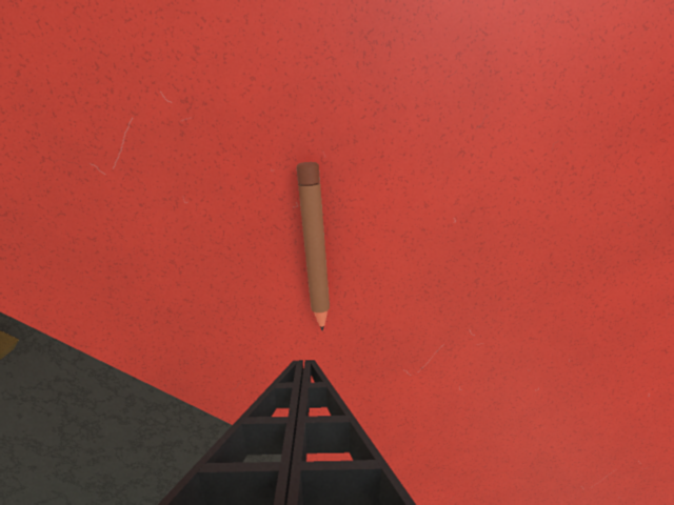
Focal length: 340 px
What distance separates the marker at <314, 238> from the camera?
18.4cm.
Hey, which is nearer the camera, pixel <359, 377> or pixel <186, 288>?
Pixel <186, 288>.
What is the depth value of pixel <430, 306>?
22.0cm.
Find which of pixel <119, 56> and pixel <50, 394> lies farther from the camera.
Pixel <50, 394>.
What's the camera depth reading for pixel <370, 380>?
24.4cm.
